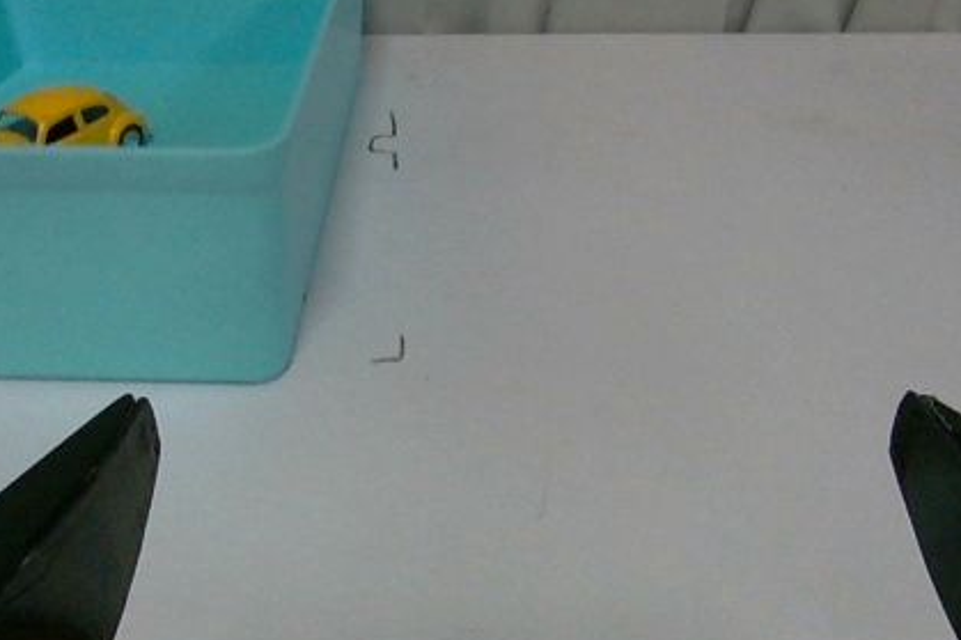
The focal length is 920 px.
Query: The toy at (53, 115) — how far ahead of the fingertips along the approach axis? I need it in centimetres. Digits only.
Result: 36.2
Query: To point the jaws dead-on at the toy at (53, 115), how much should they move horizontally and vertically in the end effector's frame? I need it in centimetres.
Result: left: 20.4, down: 12.7
